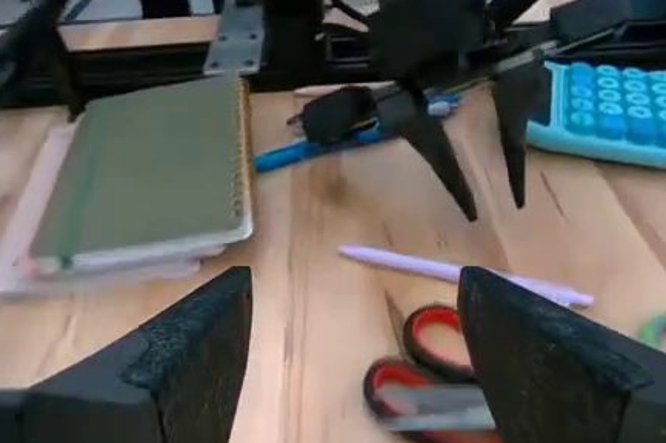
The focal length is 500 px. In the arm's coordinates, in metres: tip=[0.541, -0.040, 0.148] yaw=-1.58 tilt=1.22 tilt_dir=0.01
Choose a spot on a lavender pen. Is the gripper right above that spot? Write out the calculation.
Lavender pen: pixel (377, 257)
Where the gripper would land: below the picture
Offset right in the picture ≈ 0.019 m
Offset up in the picture ≈ 0.141 m
Picture right, in the arm's axes = (cos(yaw), sin(yaw)) = (cos(-1.58), sin(-1.58)) = (-0.009, -1.000)
Picture up, in the arm's axes = (-sin(yaw), cos(yaw)) = (1.000, -0.009)
Move = offset right × picture right + offset up × picture up = 0.019 × (-0.009, -1.000) + 0.141 × (1.000, -0.009) = (0.141, -0.020) m
Goal = tip + move = (0.541, -0.040) + (0.141, -0.020) = (0.682, -0.060) m
Length of the move = √(0.141² + (-0.020)²) = 0.142 m
Lined up (within 0.02 m)? 0.142 ≥ 0.02, so no
